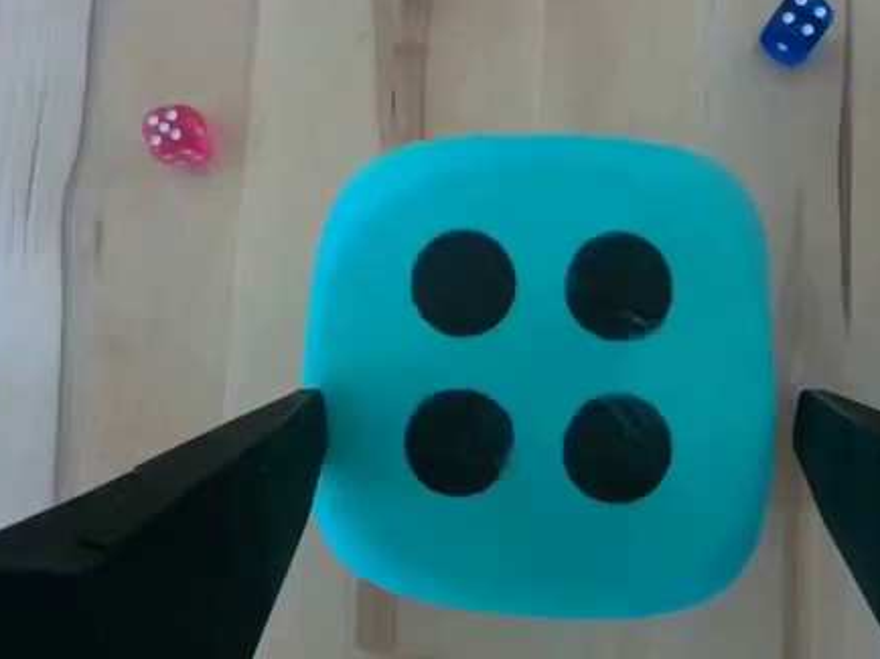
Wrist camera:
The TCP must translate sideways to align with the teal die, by 3mm to the left.
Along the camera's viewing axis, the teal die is 107mm out.
